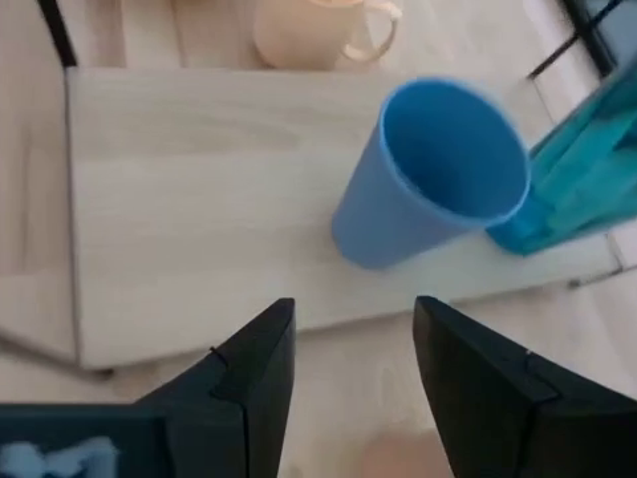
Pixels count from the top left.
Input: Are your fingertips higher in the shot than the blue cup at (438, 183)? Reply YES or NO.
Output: NO.
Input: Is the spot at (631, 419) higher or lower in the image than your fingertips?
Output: Lower.
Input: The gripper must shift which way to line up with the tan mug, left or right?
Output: Left.
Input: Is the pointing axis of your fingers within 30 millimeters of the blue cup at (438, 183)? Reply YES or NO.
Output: NO.
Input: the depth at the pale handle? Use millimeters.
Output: ~393 millimeters.
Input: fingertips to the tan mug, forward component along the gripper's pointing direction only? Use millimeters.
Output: ~267 millimeters.
